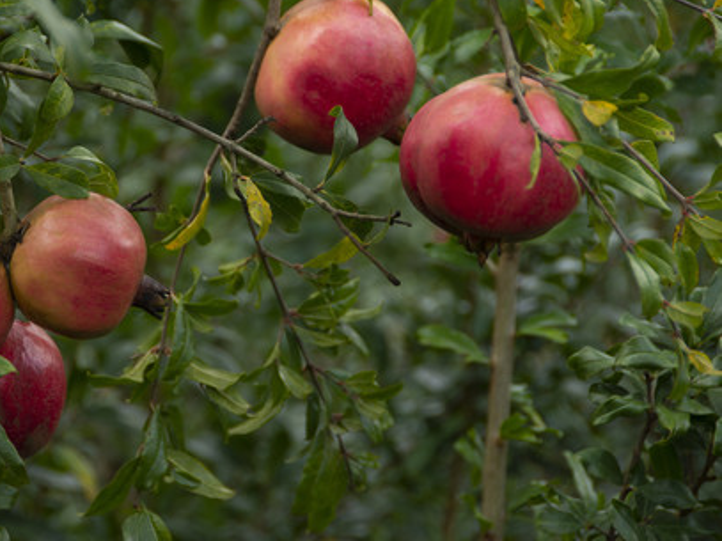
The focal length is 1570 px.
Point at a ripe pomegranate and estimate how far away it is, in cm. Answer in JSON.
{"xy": [486, 162], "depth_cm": 76.2}
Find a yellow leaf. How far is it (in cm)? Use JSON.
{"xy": [190, 226], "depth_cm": 81.1}
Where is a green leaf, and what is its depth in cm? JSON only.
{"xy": [321, 483], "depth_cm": 94.0}
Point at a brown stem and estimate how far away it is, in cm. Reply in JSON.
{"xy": [224, 144], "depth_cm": 80.0}
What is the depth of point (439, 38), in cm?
100.8
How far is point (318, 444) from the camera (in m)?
0.936
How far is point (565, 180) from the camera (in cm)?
77.0
